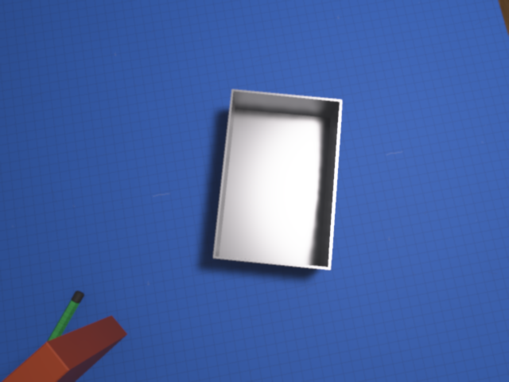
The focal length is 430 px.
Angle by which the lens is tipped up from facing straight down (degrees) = 9
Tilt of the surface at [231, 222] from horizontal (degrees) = 0
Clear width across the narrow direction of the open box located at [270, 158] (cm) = 10
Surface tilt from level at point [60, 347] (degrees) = 90
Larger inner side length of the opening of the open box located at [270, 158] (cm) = 15
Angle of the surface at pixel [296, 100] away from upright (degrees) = 1
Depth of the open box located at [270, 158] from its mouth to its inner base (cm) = 5
